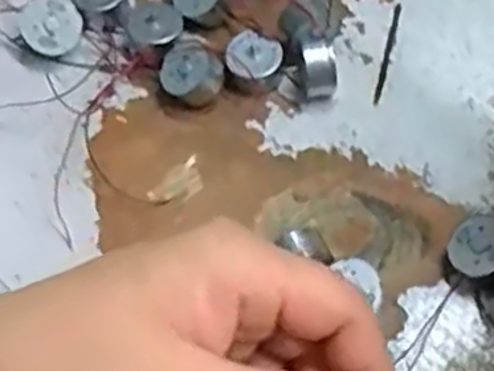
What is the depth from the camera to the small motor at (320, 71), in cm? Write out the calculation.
Edge pixels: (314, 40), (320, 100)
Physical size parallel to the image plane ≈ 2.5 cm
Apparent size = √((320 - 314)² + (100 - 40)²) = 60 px
Focal length ≈ 780 px
Depth = focal length · physical size / apparent size = 780 · 2.5 / 60 = 32.5 cm
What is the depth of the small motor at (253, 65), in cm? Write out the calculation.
Edge pixels: (254, 31), (254, 94)
Physical size parallel to the image plane ≈ 2.6 cm
Apparent size = 94 - 31 = 63 px
Depth = focal length · physical size / apparent size = 780 · 2.6 / 63 = 32.2 cm
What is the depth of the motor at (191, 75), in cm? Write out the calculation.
Edge pixels: (158, 76), (224, 76)
Physical size parallel to the image plane ≈ 2.7 cm
Apparent size = 224 - 158 = 66 px
Depth = focal length · physical size / apparent size = 780 · 2.7 / 66 = 31.9 cm
